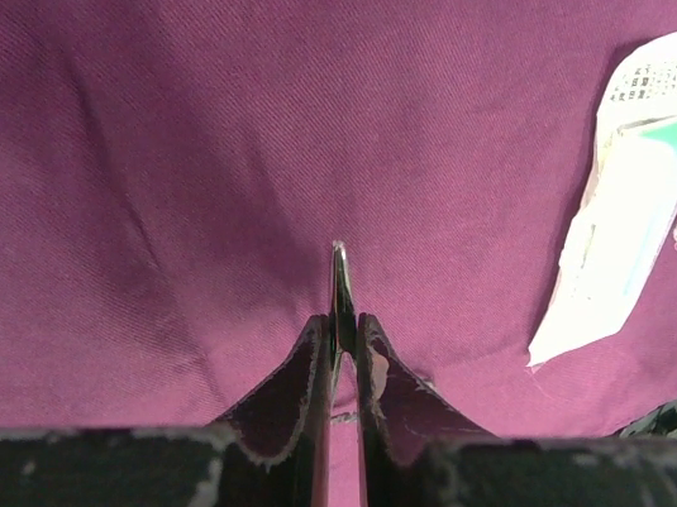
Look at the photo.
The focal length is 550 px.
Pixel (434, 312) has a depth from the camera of 7.1 in.
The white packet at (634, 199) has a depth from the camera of 7.1 in.
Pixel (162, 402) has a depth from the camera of 6.0 in.
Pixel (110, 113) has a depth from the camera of 4.0 in.
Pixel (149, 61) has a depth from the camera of 3.9 in.
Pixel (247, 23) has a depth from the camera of 4.1 in.
